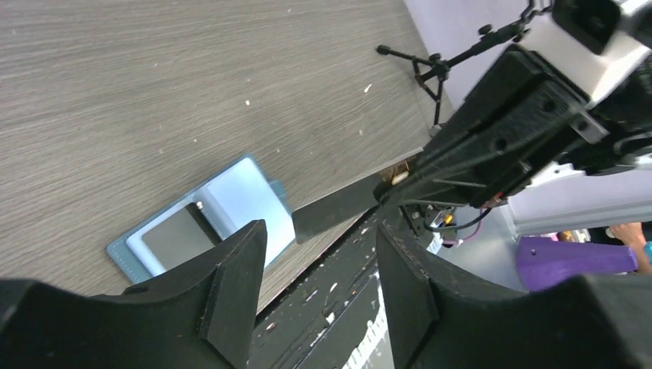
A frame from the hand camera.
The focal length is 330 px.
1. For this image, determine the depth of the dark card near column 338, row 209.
About 0.211 m.
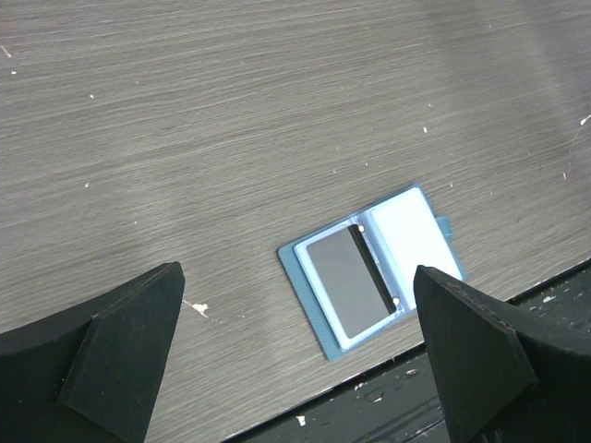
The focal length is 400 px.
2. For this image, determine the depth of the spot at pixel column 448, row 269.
About 0.361 m.
